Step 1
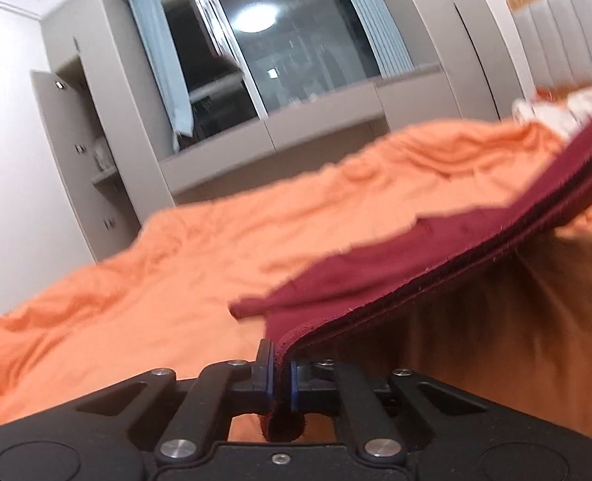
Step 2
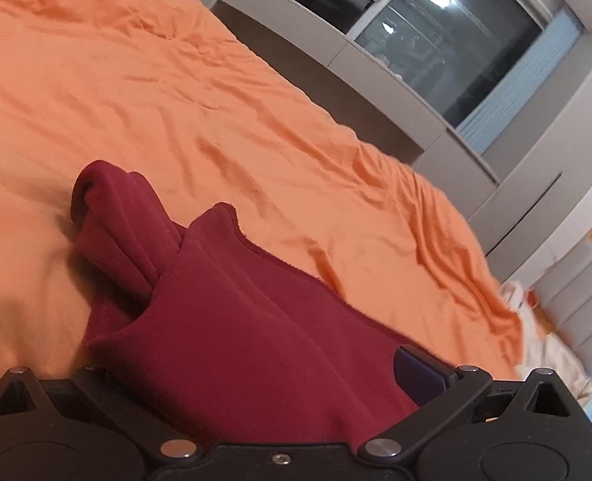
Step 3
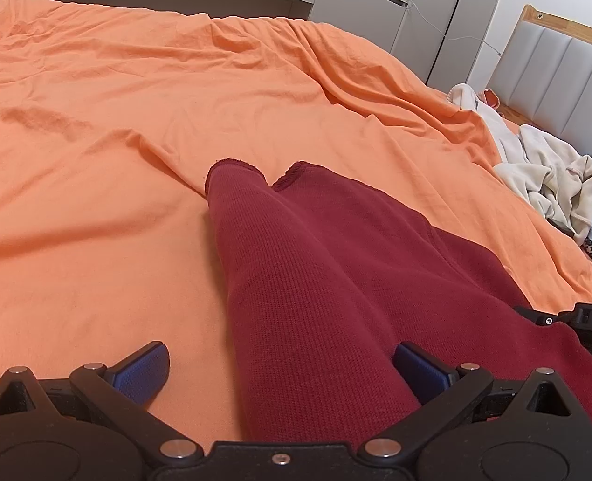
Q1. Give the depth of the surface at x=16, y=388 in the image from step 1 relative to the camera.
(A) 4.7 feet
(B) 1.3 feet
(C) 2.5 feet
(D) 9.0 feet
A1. (B)

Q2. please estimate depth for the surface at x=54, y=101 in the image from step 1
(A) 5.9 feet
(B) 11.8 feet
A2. (A)

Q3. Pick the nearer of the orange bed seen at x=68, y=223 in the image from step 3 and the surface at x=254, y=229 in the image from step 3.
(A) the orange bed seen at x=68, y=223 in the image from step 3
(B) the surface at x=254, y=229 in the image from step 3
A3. (B)

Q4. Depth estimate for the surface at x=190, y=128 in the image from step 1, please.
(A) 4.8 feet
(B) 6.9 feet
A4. (B)

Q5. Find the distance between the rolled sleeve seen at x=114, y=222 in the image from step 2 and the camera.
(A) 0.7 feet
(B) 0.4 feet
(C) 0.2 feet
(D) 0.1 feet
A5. (B)

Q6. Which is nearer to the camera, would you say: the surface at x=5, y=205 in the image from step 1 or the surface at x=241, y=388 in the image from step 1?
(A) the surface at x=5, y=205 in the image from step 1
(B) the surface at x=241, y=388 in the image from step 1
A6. (B)

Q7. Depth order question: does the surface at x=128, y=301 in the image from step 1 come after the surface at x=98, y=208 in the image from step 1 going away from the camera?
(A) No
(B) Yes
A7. (A)

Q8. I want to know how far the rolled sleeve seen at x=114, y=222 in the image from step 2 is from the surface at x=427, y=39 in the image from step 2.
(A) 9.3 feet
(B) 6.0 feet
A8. (A)

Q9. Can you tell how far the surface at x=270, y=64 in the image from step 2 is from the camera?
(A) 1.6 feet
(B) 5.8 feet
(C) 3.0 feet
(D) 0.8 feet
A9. (B)

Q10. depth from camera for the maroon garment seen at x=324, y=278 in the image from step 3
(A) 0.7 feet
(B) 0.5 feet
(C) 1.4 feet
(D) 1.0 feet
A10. (B)

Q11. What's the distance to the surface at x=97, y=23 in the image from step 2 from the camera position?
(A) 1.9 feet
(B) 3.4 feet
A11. (A)

